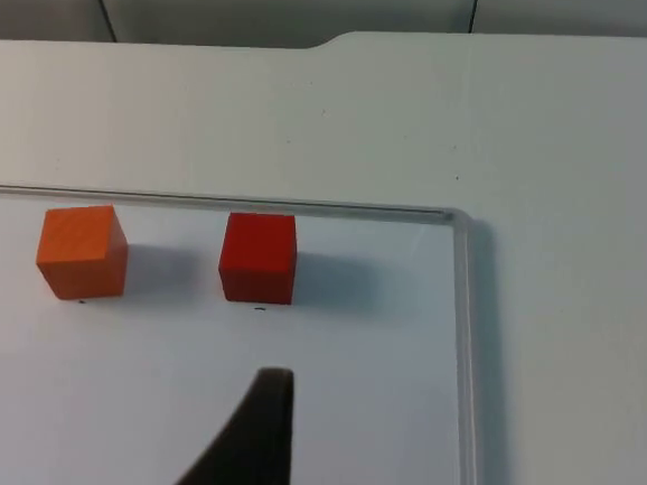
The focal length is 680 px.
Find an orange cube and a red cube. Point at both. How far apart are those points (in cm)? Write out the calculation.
Orange cube: at (81, 261), depth: about 48.2 cm
Red cube: at (258, 260), depth: about 47.7 cm
Gap in the image plane: about 12.4 cm
Depth gap = 48.2 - 47.7 = 0.5 cm
Total distance = sqrt(gap in the image plane^2 + depth gap^2) = sqrt(12.4^2 + 0.5^2) = 12.4 cm
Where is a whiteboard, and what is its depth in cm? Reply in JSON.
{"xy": [111, 390], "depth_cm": 47.9}
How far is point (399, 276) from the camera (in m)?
0.527
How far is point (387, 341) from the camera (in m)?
0.494
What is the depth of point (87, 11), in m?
0.762
